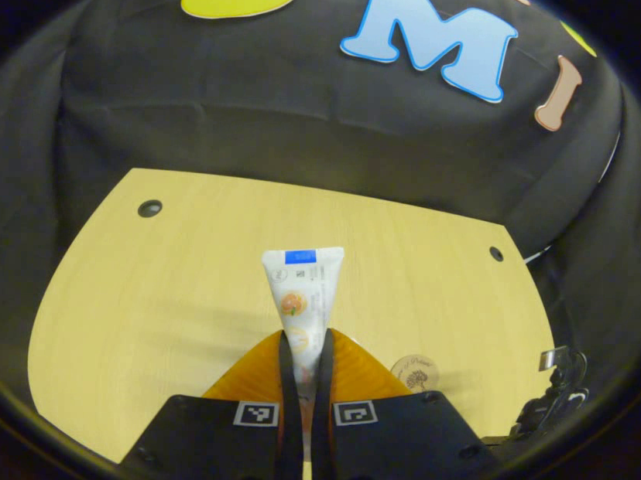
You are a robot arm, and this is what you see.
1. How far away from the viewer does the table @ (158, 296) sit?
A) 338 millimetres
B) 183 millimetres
A) 338 millimetres
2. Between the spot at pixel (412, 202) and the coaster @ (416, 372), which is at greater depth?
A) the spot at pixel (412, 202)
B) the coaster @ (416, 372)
A) the spot at pixel (412, 202)
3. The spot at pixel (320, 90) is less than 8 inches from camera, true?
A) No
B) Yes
A) No
